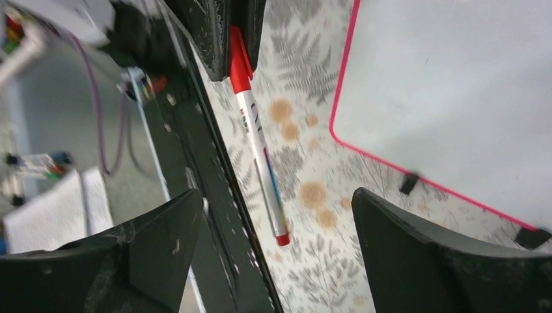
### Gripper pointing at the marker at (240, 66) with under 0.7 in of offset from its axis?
No

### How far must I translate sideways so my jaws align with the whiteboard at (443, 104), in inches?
Right by 6.9 in

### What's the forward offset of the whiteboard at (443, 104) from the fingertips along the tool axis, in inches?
6.0 in

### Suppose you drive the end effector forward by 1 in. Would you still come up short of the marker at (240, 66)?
Yes

